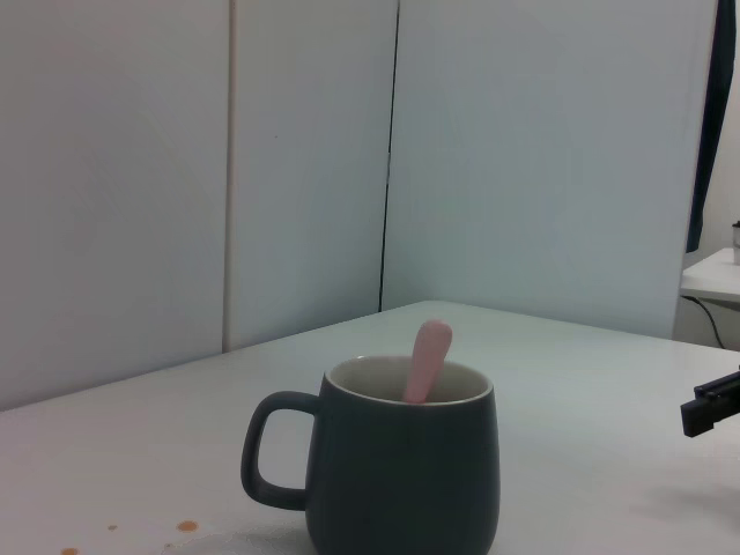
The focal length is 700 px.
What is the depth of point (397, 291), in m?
0.973
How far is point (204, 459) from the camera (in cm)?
44.4
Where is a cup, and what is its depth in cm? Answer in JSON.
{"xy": [401, 476], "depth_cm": 29.7}
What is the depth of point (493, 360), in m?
0.706
